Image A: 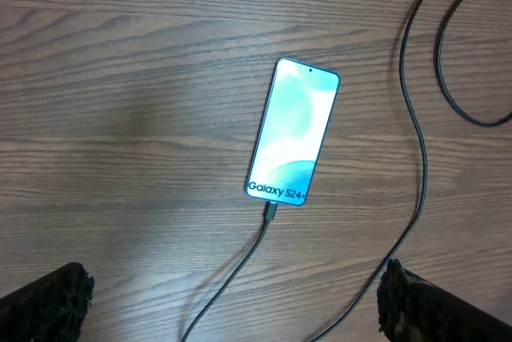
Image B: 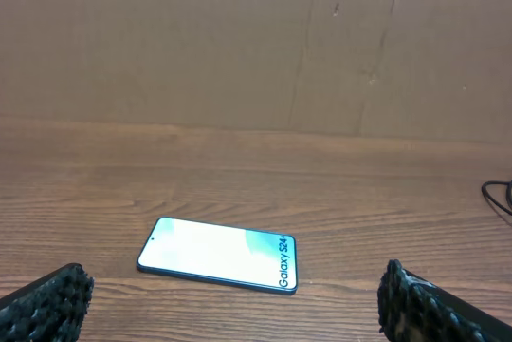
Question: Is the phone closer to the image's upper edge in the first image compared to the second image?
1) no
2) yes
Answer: 2) yes

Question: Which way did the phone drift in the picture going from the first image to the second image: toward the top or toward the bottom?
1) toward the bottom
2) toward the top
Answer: 1) toward the bottom

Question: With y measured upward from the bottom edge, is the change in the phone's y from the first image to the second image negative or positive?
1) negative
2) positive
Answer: 1) negative

